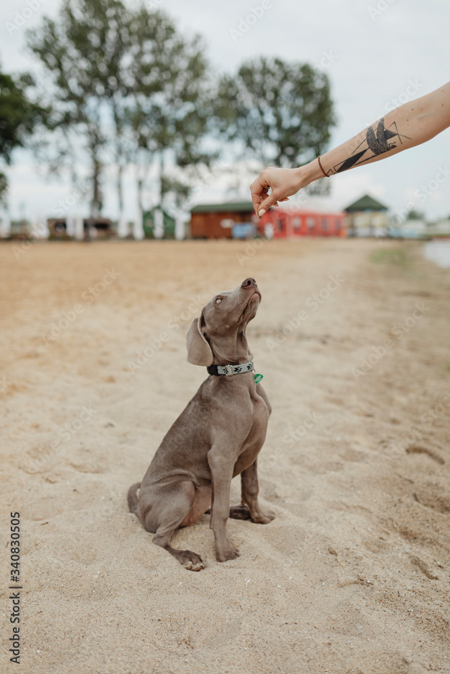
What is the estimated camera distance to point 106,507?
10.3ft

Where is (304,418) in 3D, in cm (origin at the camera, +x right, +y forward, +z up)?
(78, 466, -80)

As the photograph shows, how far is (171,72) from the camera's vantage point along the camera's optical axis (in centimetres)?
3212

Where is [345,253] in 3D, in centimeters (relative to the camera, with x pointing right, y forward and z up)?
(529, 2097, 370)

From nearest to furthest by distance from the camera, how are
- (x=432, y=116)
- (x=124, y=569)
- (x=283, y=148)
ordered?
(x=432, y=116), (x=124, y=569), (x=283, y=148)

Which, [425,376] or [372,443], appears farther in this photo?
[425,376]

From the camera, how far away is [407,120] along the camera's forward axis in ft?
6.94

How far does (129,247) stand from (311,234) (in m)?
22.1

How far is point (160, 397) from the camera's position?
491 centimetres

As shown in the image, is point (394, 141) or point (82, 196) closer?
point (394, 141)

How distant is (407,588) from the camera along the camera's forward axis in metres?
2.42

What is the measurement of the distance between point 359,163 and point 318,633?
220 cm

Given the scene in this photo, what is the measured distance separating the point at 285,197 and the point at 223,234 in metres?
37.8

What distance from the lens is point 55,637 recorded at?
6.77 ft

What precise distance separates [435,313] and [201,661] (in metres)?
9.70

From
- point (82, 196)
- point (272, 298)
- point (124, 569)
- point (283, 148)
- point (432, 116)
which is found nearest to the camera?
point (432, 116)

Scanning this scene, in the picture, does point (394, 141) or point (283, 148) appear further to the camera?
point (283, 148)

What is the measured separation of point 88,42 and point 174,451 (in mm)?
34099

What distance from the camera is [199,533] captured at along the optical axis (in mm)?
2934

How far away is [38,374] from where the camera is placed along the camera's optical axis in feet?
17.6

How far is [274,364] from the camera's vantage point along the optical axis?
6102 millimetres

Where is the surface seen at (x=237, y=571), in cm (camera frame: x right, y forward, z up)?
(7, 250, -124)

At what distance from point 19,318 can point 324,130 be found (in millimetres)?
46073
